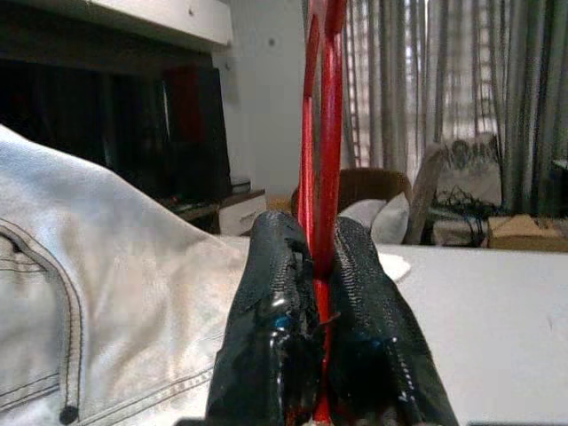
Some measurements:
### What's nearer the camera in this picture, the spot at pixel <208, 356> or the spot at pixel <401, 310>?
It looks like the spot at pixel <401, 310> is nearer.

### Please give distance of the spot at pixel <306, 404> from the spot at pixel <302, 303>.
About 1.7 centimetres.

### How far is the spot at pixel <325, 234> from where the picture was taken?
7.3 centimetres or so.

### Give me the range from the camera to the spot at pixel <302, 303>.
Depth: 6.2 centimetres.

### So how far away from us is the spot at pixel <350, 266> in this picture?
I'd say 7.1 centimetres.

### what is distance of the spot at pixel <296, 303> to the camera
Roughly 6.1 centimetres.

